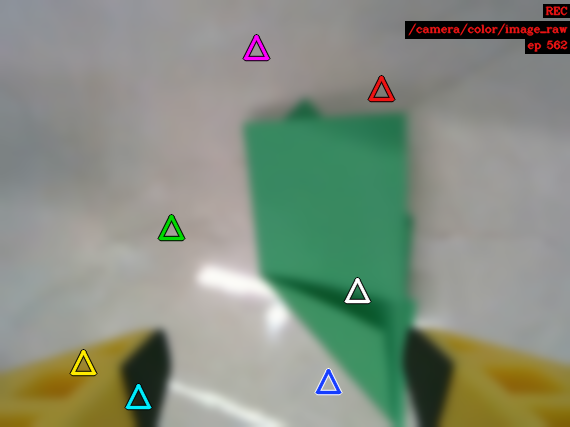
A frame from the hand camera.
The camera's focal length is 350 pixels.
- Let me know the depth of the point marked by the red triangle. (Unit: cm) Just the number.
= 18.9
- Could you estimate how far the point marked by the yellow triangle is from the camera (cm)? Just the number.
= 7.1
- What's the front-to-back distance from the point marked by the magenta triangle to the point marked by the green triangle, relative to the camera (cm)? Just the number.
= 4.0
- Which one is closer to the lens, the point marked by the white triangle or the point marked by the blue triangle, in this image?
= point marked by the white triangle
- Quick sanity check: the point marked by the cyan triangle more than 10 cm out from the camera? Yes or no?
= no
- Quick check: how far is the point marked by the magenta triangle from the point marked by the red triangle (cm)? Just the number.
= 7.6
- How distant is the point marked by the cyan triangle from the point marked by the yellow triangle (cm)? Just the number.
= 1.4
